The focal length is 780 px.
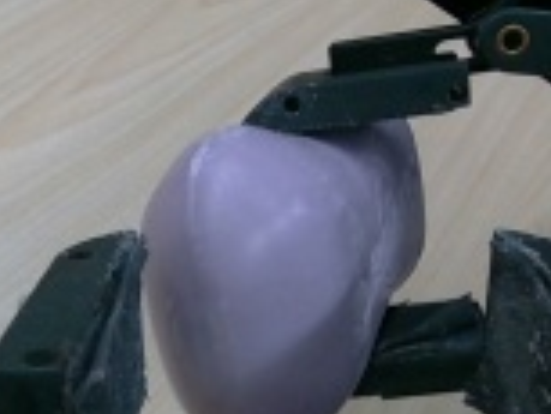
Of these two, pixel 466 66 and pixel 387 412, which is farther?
pixel 387 412

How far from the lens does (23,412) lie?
0.226ft

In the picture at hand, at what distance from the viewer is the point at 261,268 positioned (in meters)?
0.115

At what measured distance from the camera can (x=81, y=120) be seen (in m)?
0.310

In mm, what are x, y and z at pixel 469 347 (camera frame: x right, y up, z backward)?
(36, -26, -146)

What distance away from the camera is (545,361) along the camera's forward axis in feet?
0.286

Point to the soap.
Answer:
[286, 279]

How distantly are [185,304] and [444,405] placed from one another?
195 millimetres

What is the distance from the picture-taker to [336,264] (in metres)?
0.122

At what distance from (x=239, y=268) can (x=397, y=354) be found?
0.048 meters

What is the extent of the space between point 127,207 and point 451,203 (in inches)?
6.03

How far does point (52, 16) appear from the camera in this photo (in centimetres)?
34.3

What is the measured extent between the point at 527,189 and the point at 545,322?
0.319 meters

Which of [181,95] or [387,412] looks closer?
[387,412]

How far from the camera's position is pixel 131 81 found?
336 millimetres

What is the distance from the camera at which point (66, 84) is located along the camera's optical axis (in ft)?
1.047

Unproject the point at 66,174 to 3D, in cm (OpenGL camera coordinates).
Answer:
(-7.8, 1.2, -28.9)
